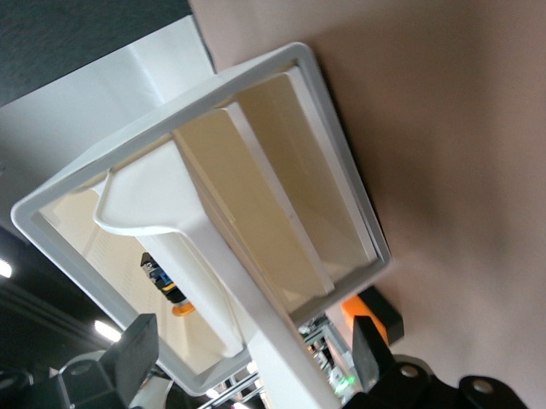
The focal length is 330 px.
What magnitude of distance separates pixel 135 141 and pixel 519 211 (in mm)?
276

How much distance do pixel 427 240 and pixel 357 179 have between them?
98mm

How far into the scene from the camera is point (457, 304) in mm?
324

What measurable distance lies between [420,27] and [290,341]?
19.8cm

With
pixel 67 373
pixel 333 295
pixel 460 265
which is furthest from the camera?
pixel 333 295

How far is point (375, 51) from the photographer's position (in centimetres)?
23.3

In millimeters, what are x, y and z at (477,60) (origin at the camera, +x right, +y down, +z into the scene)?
(102, -75, 166)

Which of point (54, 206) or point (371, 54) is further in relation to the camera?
point (54, 206)

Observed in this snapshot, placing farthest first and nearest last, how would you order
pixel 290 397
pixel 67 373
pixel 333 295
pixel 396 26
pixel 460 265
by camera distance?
pixel 333 295 → pixel 460 265 → pixel 290 397 → pixel 396 26 → pixel 67 373

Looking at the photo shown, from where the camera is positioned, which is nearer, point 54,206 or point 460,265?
point 460,265

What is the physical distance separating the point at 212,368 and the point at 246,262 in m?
0.242

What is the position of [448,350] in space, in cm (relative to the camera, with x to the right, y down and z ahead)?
(21.5, 17.8, 40.8)

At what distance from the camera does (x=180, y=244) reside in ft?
0.933

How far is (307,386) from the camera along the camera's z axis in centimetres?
19.9

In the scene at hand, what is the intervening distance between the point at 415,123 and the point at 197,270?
21.7 cm

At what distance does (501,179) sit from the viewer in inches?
7.58

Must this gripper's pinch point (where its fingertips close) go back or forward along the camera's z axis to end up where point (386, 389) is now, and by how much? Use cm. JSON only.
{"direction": "back", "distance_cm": 7.0}

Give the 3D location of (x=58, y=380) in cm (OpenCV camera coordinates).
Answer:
(-6.7, 5.3, 10.1)

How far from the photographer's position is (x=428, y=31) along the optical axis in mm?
184

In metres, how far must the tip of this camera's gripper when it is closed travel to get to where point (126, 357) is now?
0.063

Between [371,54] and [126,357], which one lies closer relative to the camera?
[126,357]

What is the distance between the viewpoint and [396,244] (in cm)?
38.3

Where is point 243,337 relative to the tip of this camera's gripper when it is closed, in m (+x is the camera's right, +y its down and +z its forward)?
(-0.020, 0.060, 0.147)

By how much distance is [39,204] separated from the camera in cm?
26.9

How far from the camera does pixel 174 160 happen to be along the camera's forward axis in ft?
0.834

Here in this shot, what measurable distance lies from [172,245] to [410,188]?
0.212 m

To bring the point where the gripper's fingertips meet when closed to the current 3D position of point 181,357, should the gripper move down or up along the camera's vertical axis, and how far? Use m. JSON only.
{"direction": "down", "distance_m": 0.100}
